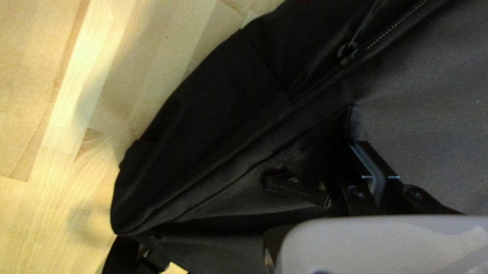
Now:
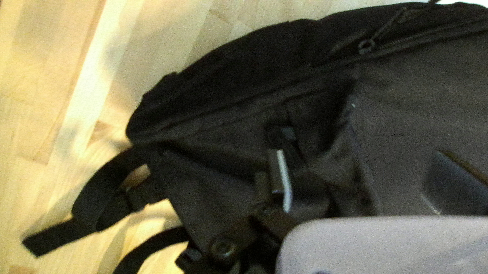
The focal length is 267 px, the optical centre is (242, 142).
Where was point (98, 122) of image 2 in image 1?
[89, 129]
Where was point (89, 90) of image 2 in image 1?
[76, 92]
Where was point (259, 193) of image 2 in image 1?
on the gripper
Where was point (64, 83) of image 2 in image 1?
[45, 84]
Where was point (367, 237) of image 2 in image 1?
on the gripper
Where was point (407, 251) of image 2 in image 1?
on the gripper
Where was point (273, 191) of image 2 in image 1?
on the gripper
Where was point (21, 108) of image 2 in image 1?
out of view
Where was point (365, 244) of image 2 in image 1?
on the gripper
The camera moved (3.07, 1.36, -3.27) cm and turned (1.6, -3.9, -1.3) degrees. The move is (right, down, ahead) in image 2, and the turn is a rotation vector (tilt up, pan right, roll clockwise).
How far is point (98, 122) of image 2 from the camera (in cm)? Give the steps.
Match in image 1: (89, 129)
Lens distortion: small
With the camera's turn undone = (89, 129) rotated by (-1.6, 3.9, 1.3) degrees = (113, 134)
Shift in x = 113 - 98 = 15 px
Pixels from centre = 113 - 242 = -129 px
Depth = (focal length · move right - pixels from centre · move ahead) / shift = (267 · 3.07 - (-129) · (-3.27)) / 15 = (819.69 - 421.83) / 15 = 397.86 / 15 = 26.5 cm
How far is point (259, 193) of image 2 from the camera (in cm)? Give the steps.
Match in image 1: it moves with the camera, so can't triangulate
Depth by eye ≈ 12.1 cm
